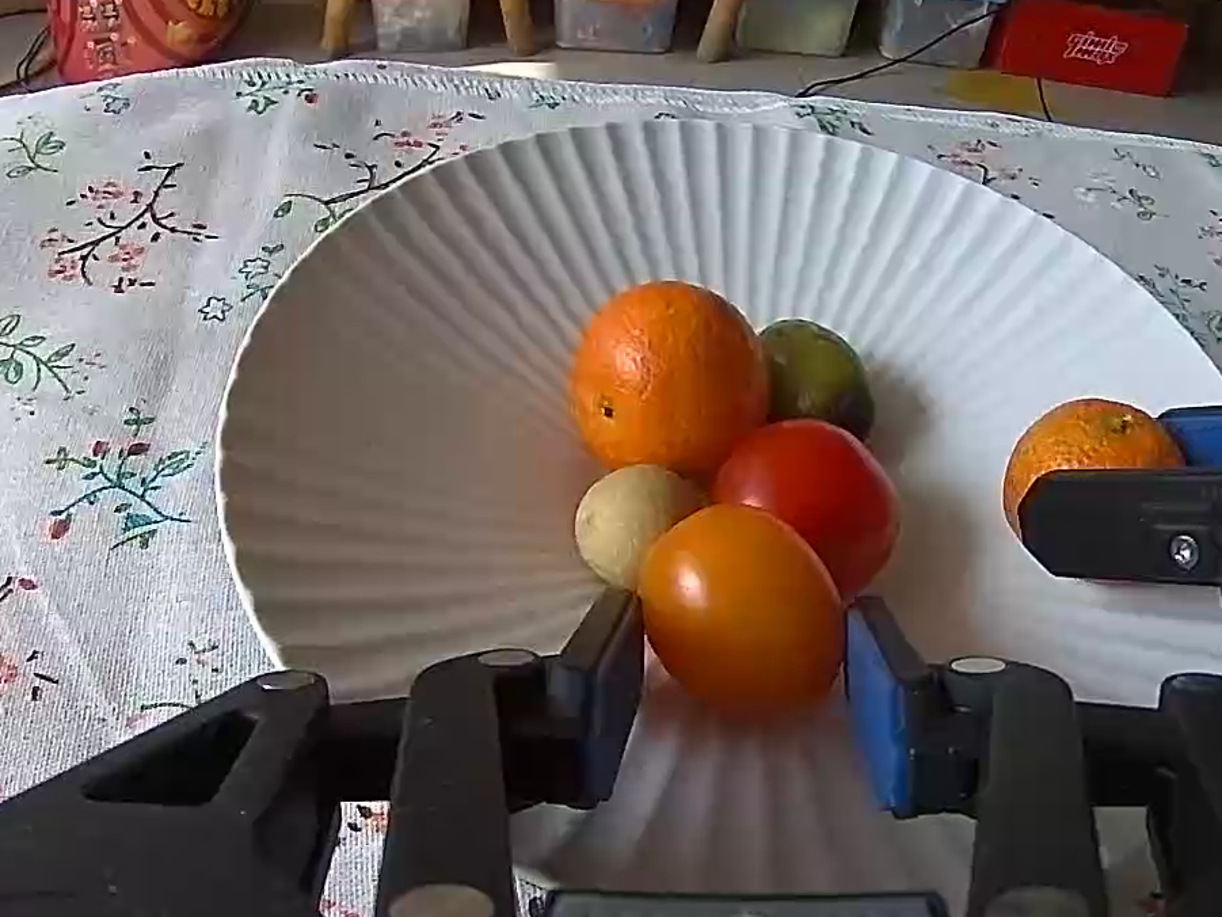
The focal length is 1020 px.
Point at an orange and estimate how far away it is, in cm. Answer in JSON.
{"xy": [672, 372], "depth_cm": 19.3}
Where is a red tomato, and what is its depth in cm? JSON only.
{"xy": [799, 471], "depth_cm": 18.2}
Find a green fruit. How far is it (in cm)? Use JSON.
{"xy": [814, 366], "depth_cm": 21.5}
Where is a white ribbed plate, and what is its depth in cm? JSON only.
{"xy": [400, 464], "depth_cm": 18.4}
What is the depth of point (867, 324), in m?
0.248
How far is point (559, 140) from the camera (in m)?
0.248
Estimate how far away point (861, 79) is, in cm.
118.6
